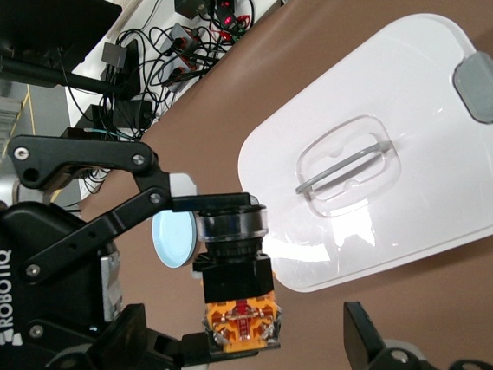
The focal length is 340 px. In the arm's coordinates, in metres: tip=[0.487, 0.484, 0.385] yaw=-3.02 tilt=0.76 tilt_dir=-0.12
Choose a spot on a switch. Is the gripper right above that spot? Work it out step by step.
Switch: pixel (239, 281)
Spot straight below the gripper: (410, 253)
Error right in the picture ≈ -0.015 m
Error up in the picture ≈ 0.009 m (as if seen from straight overhead; perspective puts the point's pixel below the landing spot)
Picture right, in the arm's axes = (cos(yaw), sin(yaw)) = (cos(-3.02), sin(-3.02)) = (-0.993, -0.121)
Picture up, in the arm's axes = (-sin(yaw), cos(yaw)) = (0.121, -0.993)
Move = error right · picture right + error up · picture up = -0.015 · (-0.993, -0.121) + 0.009 · (0.121, -0.993) = (0.016, -0.007) m
Target = tip + move = (0.487, 0.484) + (0.016, -0.007) = (0.503, 0.477) m
Distance to move = √(0.016² + (-0.007)²) = 0.017 m
Lined up (within 0.02 m)? 0.017 < 0.02, so yes
